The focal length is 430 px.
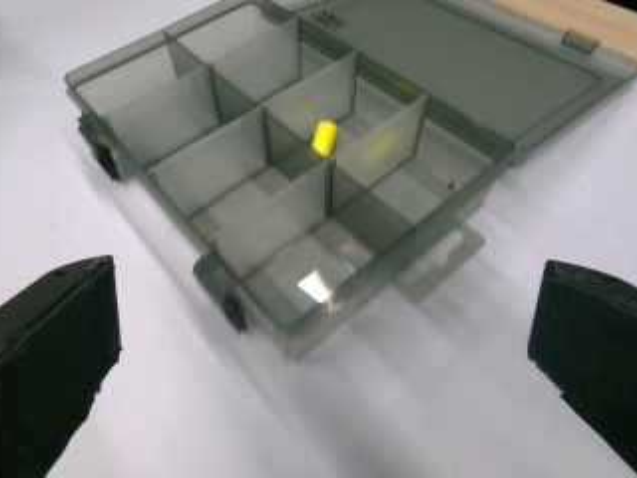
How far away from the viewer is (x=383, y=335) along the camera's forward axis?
0.617ft

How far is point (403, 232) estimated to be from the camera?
17.4cm

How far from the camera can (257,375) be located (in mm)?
178

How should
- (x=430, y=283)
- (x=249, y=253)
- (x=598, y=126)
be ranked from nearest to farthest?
(x=430, y=283) < (x=249, y=253) < (x=598, y=126)

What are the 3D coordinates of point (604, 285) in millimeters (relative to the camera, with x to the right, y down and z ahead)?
(48, 8, 78)

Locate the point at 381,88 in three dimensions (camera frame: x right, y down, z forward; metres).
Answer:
(0.033, -0.081, 0.237)

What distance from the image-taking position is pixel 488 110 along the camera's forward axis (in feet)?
0.85

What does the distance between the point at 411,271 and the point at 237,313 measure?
6.9cm

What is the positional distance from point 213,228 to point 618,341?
0.18m

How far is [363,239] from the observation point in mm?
207

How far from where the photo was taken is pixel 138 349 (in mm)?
184

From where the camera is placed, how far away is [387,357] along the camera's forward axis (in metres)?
0.18

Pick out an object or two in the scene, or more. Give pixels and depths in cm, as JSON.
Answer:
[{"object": "box", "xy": [287, 188], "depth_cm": 17.9}]

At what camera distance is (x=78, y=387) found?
2.78 inches

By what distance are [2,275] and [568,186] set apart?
0.29m

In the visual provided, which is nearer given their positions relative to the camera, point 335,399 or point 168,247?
point 335,399

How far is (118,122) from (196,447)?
158mm

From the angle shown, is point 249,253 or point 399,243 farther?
point 249,253
